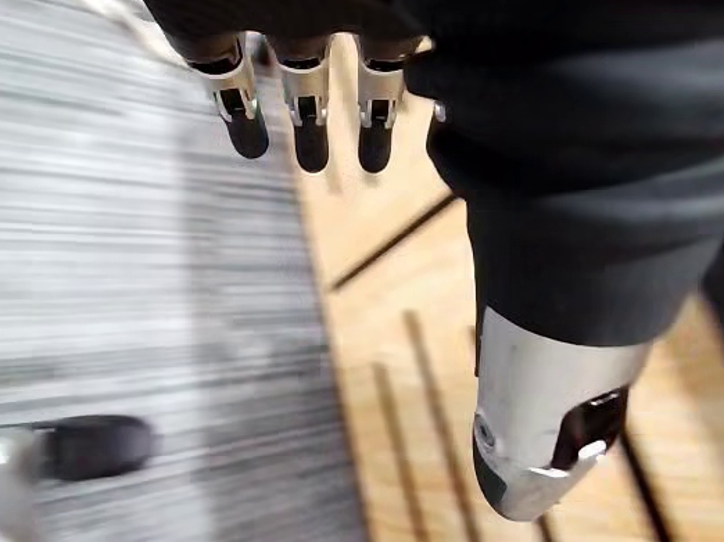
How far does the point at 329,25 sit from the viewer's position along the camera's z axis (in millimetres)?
81

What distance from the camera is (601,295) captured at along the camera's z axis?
0.222 ft

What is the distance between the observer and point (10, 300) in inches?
20.43

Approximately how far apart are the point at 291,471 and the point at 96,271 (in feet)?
1.280

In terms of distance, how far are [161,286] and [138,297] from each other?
0.113ft

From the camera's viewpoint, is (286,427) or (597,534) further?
(286,427)

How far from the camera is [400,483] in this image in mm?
501

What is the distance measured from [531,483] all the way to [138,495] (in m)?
0.551

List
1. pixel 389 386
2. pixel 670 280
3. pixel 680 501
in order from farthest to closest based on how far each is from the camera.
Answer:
pixel 389 386 → pixel 680 501 → pixel 670 280

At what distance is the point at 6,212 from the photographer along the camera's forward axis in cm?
55.4

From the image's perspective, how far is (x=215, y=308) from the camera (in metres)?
0.633

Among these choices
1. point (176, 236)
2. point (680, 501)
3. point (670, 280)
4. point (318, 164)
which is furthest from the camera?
point (176, 236)

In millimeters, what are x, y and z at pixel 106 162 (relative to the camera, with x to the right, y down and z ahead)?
(-393, -166, 641)

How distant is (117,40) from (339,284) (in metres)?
0.595

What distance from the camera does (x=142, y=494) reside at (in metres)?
0.505

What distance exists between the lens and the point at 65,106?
2.127 feet

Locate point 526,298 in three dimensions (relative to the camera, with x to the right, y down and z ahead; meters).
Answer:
(0.029, 0.005, 0.074)

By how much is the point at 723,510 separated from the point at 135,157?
0.783 meters

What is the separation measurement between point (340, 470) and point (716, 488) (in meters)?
0.465

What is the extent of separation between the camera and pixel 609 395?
8.2cm

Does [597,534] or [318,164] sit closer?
[318,164]

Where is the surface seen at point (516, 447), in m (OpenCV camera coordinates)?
(0.036, 0.040, 0.098)

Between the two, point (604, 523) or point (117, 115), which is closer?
point (604, 523)
